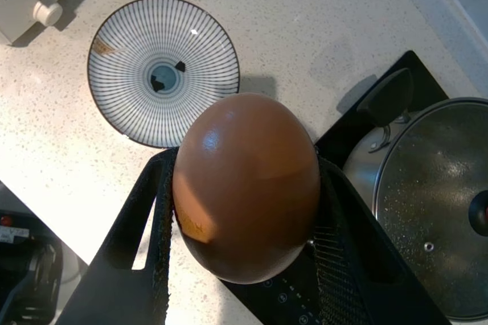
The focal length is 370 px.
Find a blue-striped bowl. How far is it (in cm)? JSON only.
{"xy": [162, 62], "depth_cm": 46.2}
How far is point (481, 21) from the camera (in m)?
0.511
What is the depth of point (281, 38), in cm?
50.0
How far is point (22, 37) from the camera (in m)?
0.437
